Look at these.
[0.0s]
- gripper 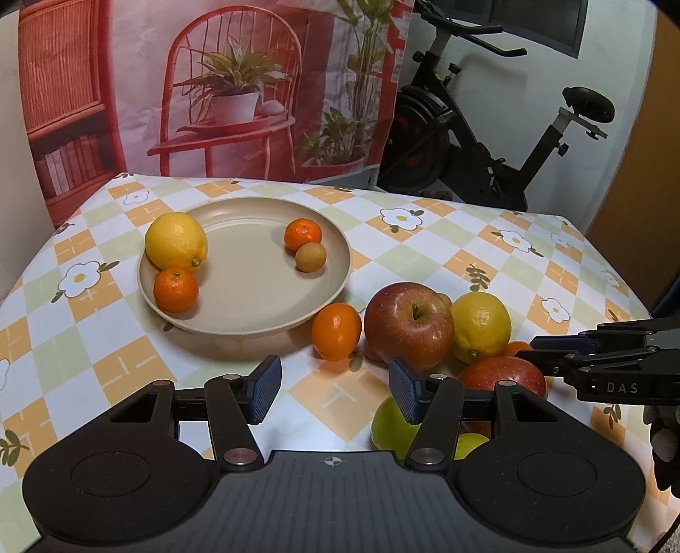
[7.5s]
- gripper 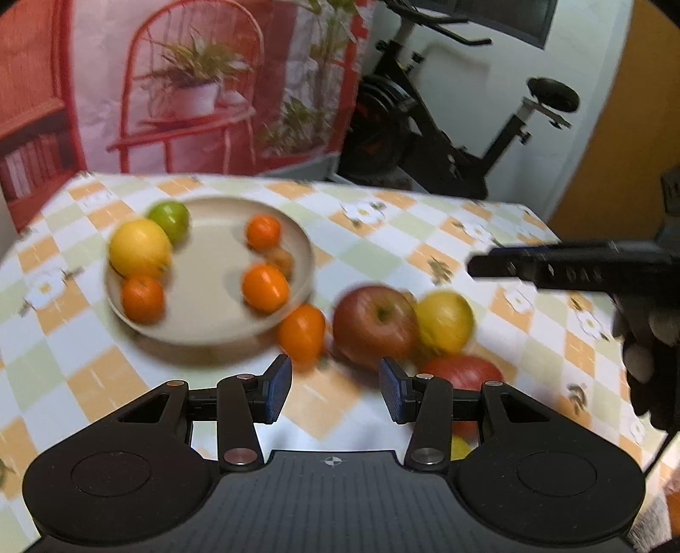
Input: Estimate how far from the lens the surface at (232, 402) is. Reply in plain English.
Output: I'd estimate 8.9 cm.
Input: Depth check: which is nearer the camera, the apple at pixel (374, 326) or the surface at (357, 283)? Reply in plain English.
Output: The apple at pixel (374, 326) is closer to the camera.
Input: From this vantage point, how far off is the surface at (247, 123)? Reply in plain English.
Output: Maybe 85.3 cm.
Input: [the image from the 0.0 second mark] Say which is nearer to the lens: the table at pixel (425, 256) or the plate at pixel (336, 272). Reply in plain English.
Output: It's the plate.
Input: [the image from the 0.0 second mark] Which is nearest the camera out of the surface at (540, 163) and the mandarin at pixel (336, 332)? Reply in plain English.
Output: the mandarin at pixel (336, 332)
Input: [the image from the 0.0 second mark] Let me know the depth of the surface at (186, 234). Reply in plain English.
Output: Roughly 25.1 cm from the viewpoint.
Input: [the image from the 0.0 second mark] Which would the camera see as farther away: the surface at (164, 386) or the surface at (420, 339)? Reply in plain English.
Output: Farther: the surface at (420, 339)
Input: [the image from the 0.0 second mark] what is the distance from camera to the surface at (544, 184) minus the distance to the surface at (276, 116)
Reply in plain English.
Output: It's 33.5 cm deeper.
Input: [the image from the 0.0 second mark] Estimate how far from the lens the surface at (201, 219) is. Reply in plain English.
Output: The camera is 32.3 cm from the surface at (201, 219).
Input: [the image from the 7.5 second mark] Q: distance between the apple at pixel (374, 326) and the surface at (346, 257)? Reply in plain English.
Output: Roughly 14.4 cm in a straight line.
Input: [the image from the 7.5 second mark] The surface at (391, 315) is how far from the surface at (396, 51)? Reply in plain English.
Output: Straight line: 129.7 cm.
